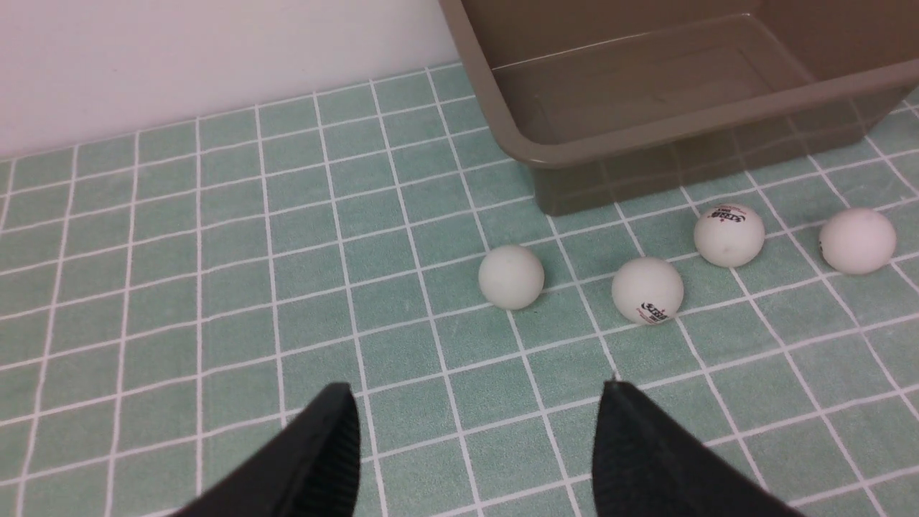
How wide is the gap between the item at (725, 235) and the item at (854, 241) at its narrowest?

3.9 cm

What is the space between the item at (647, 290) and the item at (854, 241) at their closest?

9.8 cm

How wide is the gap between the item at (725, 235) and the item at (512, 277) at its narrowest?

9.6 cm

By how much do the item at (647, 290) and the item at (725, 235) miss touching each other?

3.5 cm

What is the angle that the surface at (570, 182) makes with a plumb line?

16°

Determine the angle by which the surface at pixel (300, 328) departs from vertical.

90°

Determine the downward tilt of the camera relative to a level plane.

53°

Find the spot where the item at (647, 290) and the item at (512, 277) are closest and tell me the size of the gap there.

4.0 cm

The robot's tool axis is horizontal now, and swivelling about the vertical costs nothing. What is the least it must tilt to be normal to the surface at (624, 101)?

89°

